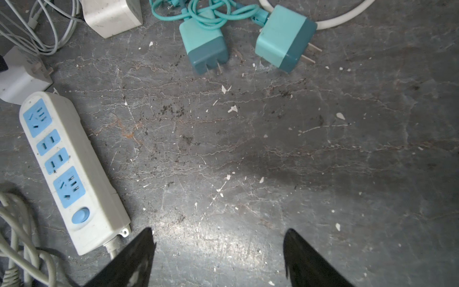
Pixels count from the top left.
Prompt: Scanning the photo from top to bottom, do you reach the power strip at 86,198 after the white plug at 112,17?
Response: Yes

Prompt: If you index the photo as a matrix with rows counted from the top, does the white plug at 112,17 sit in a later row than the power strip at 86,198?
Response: No

